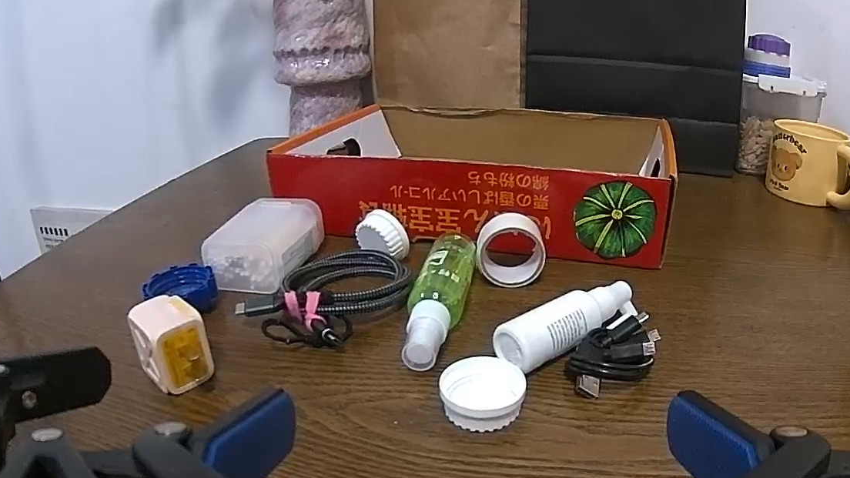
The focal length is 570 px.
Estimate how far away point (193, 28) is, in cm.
81.1
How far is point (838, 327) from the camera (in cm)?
32.7
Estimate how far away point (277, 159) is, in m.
0.447
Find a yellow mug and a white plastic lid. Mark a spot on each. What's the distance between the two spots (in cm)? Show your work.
Yellow mug: pixel (809, 157), depth ≈ 52.6 cm
White plastic lid: pixel (480, 389), depth ≈ 25.9 cm
Gap across the image ≈ 38.2 cm
Depth gap = 52.6 − 25.9 = 26.7 cm
Total distance = √(gap across the image² + depth gap²) = √(38.2² + 26.7²) = 46.6 cm
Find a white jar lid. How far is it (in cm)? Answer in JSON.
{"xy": [774, 84], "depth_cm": 57.7}
